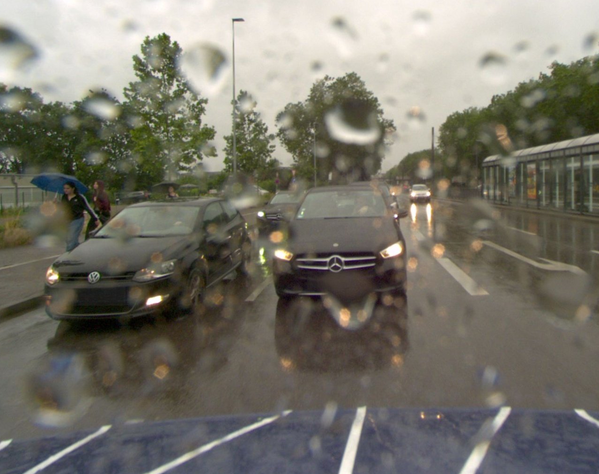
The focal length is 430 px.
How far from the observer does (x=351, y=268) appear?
16.6 ft

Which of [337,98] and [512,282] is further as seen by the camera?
[337,98]

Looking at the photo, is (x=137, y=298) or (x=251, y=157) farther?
(x=251, y=157)

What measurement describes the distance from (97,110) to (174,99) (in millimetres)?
48687

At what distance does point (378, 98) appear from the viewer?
63194 millimetres

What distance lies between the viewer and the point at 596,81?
114ft

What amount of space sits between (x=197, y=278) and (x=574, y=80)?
55.4m

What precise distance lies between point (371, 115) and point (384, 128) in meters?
3.14

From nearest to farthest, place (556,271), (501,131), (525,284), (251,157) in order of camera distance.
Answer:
(525,284)
(556,271)
(251,157)
(501,131)

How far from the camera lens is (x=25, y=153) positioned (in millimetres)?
67962

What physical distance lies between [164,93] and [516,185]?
18609 millimetres

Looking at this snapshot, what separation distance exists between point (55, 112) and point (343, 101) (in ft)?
132

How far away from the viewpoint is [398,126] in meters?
62.2

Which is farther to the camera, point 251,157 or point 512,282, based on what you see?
point 251,157

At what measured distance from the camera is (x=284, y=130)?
64.4m

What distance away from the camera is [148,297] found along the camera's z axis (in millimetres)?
4966

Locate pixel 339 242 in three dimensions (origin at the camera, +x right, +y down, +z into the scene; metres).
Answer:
(0.56, 0.06, 5.45)

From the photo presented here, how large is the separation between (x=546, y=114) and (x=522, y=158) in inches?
1410

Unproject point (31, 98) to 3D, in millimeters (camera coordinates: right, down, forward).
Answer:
(-36497, -19491, 64161)

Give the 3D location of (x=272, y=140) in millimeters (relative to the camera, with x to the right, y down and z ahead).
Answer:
(-1852, -7687, 33856)

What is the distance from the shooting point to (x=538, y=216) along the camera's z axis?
1687 cm

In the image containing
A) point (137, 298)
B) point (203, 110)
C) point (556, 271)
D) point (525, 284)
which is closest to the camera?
point (137, 298)

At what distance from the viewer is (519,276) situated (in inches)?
271
